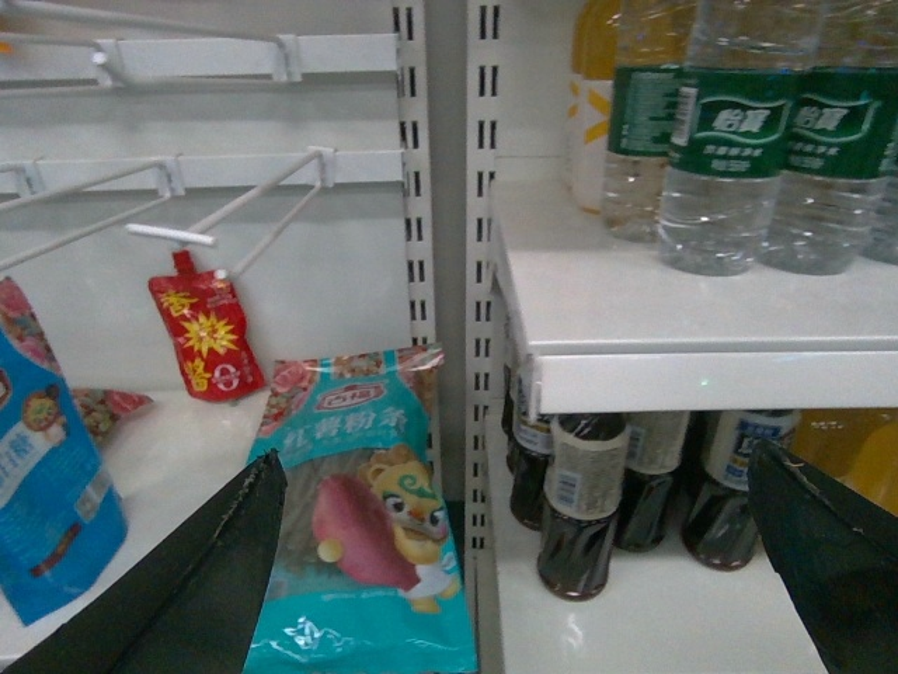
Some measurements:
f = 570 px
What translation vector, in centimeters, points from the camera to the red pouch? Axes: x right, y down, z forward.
-28.5, -1.5, 63.4
